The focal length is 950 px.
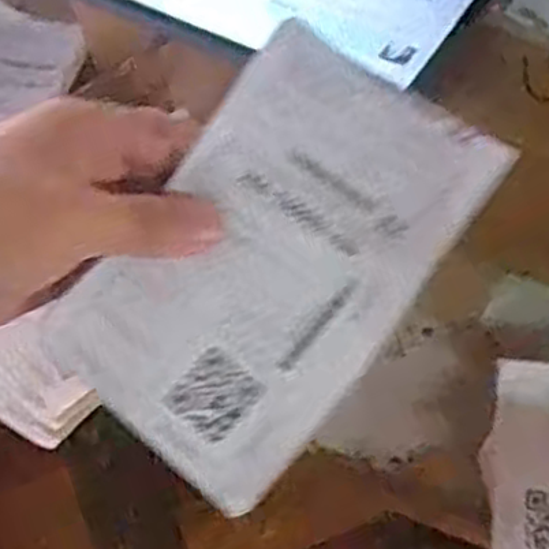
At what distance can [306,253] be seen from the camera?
0.335m

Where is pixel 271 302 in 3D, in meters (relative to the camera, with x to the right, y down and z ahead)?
(-0.001, 0.010, 0.333)

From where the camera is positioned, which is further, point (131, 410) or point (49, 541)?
point (49, 541)

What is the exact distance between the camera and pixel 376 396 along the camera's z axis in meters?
0.435

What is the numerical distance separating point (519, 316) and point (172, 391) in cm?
19.4

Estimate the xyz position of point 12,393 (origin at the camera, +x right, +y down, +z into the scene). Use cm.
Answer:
(-11.7, 5.3, 43.3)

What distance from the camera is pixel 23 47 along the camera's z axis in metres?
0.582

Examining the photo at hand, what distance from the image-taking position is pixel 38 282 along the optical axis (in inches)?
12.58

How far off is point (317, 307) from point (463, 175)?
6.7 cm

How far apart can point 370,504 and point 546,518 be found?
1.315 ft

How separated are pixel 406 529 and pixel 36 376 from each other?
1.382 feet

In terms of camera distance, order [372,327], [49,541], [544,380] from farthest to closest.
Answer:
1. [49,541]
2. [544,380]
3. [372,327]

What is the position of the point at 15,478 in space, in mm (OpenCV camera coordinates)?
(-215, 169, 812)

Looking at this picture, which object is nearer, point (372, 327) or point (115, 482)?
point (372, 327)

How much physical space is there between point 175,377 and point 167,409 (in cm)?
1.1

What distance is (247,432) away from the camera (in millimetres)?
315

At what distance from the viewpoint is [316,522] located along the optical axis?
0.767 meters

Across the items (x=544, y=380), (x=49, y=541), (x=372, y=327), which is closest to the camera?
(x=372, y=327)

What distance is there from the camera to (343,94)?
0.337m

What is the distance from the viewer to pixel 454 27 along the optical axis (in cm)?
43.9

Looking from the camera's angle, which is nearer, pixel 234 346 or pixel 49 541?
pixel 234 346

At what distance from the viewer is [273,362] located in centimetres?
32.5
